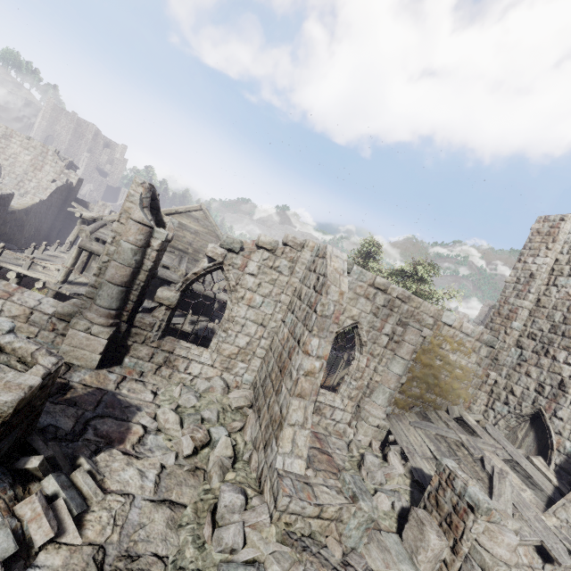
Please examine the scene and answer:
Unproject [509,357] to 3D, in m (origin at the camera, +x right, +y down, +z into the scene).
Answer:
(9.59, 3.07, 12.20)

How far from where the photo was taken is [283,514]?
17.1 feet

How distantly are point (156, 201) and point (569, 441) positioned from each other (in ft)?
51.4

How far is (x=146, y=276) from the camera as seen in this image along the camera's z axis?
27.6 feet

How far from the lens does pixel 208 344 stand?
15.0 metres

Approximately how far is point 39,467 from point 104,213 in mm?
31307

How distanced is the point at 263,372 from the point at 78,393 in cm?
480

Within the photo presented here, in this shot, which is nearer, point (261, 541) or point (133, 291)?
point (261, 541)

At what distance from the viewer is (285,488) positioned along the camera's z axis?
539 cm

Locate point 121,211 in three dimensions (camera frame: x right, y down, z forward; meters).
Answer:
(-4.57, -2.08, 7.97)

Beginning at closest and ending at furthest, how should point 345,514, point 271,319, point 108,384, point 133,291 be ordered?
point 345,514
point 108,384
point 133,291
point 271,319

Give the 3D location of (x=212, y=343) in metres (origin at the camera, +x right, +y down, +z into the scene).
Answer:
(-2.48, 1.96, 9.73)

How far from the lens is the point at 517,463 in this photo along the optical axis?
9.85 m

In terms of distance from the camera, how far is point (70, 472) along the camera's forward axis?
4.93 m

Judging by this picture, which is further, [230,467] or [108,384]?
[108,384]

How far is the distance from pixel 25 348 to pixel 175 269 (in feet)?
33.7

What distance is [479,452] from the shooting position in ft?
32.7

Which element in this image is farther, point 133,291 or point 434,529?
point 133,291

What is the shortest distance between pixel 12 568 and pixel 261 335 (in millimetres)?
7021

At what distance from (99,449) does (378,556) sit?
6.23 meters

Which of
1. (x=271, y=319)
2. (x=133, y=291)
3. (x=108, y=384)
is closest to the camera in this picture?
(x=108, y=384)

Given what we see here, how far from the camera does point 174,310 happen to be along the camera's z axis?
918cm

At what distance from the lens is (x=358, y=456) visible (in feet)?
31.3
